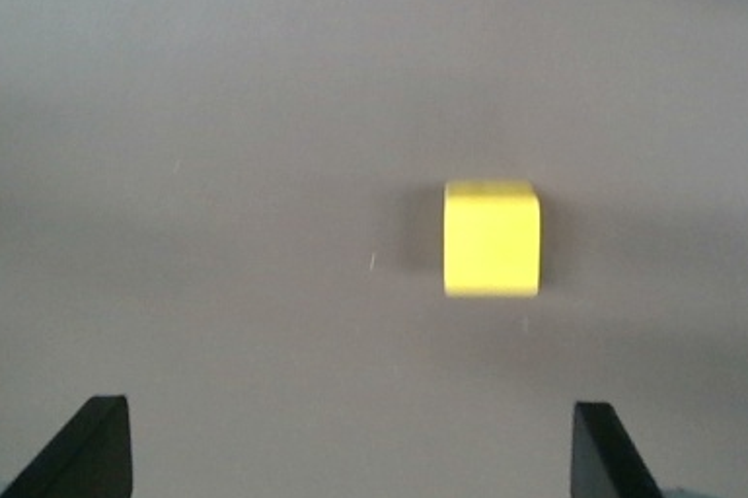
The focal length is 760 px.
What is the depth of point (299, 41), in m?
0.434
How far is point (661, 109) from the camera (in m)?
0.421
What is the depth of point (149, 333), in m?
0.464
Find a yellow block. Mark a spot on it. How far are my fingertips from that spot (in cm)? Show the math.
Where the fingertips would meet: pixel (358, 421), depth ~ 16.4 cm
Yellow block: pixel (491, 220), depth ~ 39.1 cm
Forward = object depth - fingertip depth = 39.1 - 16.4 = 22.7 cm
Right of the fingertips ~ 5.4 cm
Down from the fingertips ~ -2.1 cm
Distance = sqrt(forward**2 + right**2 + down**2) = sqrt(22.7**2 + 5.4**2 + (-2.1)**2) = 23.4 cm
